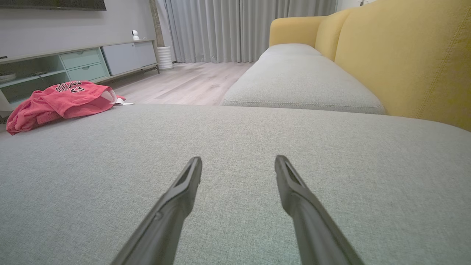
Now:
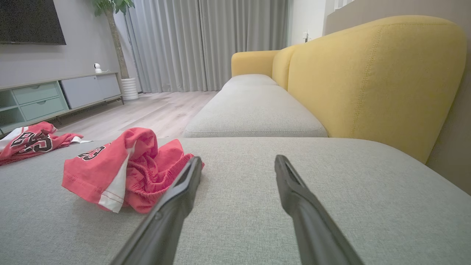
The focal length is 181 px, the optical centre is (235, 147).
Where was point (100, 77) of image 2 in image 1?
[137, 45]
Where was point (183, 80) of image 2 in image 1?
[217, 50]
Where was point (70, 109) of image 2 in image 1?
[110, 76]
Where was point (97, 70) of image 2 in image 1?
[135, 37]
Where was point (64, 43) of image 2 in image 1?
[104, 9]
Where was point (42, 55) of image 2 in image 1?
[85, 21]
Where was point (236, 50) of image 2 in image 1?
[276, 16]
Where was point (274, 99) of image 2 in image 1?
[322, 70]
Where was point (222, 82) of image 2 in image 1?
[257, 53]
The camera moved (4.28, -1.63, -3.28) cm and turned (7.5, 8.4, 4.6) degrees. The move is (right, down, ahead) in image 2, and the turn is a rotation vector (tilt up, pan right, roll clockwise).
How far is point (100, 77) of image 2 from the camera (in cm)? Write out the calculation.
In image 1: (137, 45)
Lens distortion: small
With the camera's turn undone = (137, 45) rotated by (-7.5, -8.4, -4.6) degrees = (100, 75)
Shift in y = 75 − 77 = -2 px, too small to triangulate
Estimated depth ≈ 240.9 cm
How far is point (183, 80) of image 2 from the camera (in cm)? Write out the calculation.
In image 1: (217, 50)
Lens distortion: small
With the camera's turn undone = (217, 50) rotated by (-7.5, -8.4, -4.6) degrees = (185, 79)
Shift in x = 185 − 183 = 2 px, too small to triangulate
Estimated depth ≈ 378.8 cm
